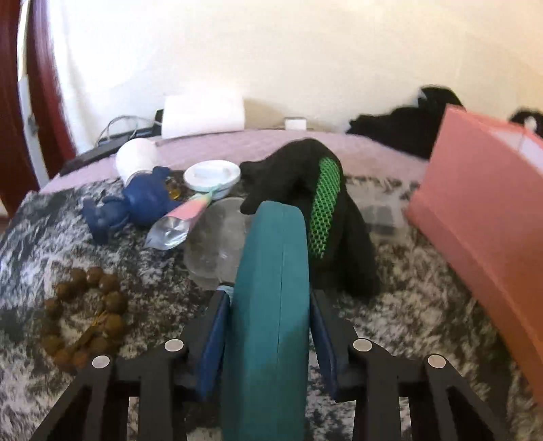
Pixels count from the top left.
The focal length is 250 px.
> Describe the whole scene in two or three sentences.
A dark gripper holds a long teal object upright in front of a cluttered surface. Behind it lie a brown beaded loop, a dark blue item, a clear plastic piece, a black fabric item and other small things, with a pink box-like object at the right. A pale wall fills the background.
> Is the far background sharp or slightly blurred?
Slightly blurred
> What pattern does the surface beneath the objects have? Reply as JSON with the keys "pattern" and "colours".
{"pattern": "mottled", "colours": ["black", "grey", "white"]}
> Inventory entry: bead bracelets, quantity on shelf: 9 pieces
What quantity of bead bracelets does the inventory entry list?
The entry lists 9 pieces.
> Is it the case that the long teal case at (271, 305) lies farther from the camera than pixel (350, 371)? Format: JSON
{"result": true}
